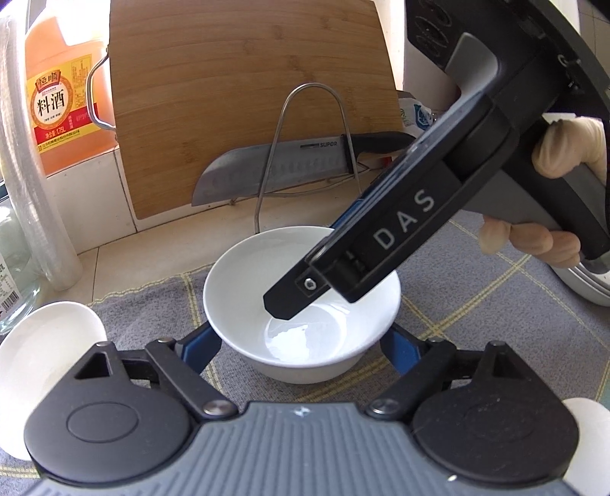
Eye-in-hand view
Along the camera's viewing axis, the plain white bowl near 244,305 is 0.18 m out.
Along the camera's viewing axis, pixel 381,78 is 0.32 m out.
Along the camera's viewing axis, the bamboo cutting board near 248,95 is 0.24 m out.
